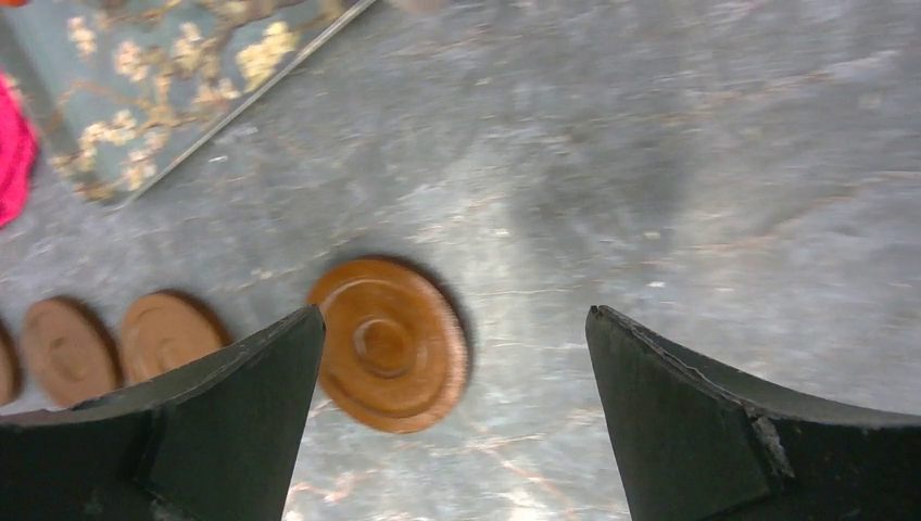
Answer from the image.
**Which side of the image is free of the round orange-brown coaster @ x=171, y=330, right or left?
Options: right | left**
right

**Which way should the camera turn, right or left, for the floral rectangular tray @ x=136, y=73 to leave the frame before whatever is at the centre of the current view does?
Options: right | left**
right

